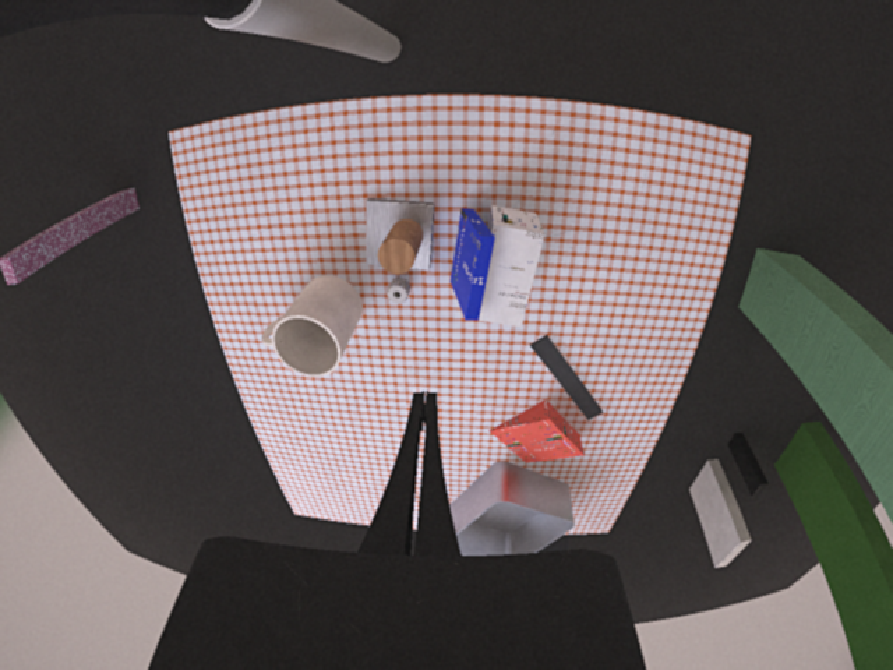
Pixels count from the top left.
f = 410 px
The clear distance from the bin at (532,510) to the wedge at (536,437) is 1.3 cm.
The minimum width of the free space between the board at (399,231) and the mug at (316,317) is 4.2 cm.
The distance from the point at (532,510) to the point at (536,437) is 13.1 cm.
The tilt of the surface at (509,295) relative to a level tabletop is 0°.
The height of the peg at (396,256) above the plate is 6.6 cm.
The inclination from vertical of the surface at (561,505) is 0°.
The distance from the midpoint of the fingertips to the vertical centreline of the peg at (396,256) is 8.7 cm.
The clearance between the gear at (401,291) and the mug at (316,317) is 4.4 cm.
